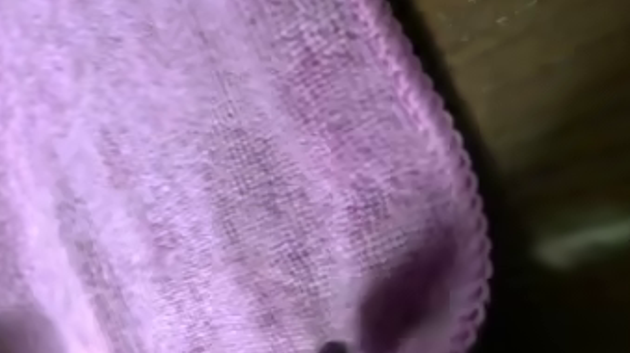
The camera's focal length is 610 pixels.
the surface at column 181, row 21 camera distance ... 4.6 inches
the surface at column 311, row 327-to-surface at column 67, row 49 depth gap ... 1.9 inches
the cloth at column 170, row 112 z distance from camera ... 5.1 inches
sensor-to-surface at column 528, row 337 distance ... 3.2 inches
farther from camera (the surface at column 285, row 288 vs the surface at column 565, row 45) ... the surface at column 285, row 288
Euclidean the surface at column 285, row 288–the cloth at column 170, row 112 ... 1.8 inches
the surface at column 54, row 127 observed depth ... 7.0 inches
